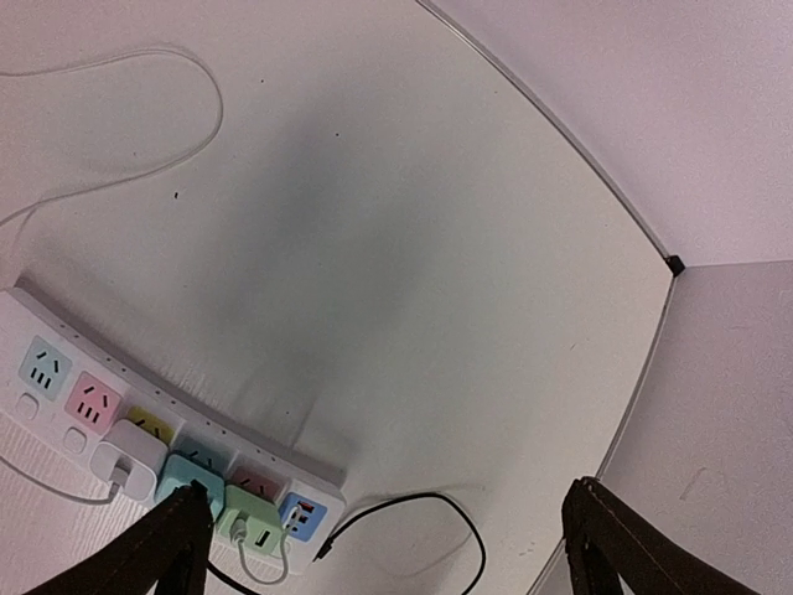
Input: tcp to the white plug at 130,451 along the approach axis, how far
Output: Around 0.086 metres
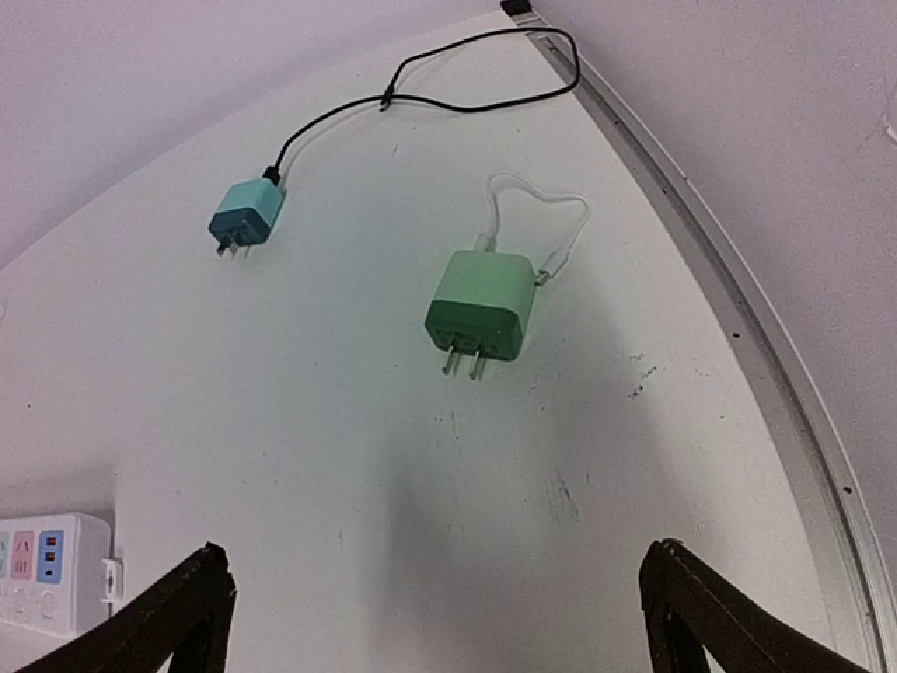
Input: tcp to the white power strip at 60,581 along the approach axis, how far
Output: Around 0.054 metres
